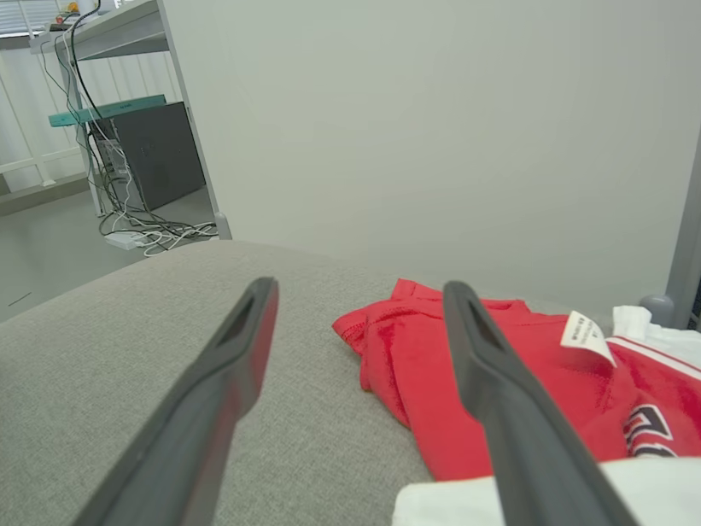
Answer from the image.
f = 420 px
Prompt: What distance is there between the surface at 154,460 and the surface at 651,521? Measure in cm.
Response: Looks like 15.8 centimetres.

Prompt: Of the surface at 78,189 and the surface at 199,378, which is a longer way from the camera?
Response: The surface at 78,189 sits farther back.

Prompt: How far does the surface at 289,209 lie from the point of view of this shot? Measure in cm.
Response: 92.2 centimetres.

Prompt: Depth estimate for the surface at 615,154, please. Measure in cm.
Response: The depth is 49.0 centimetres.

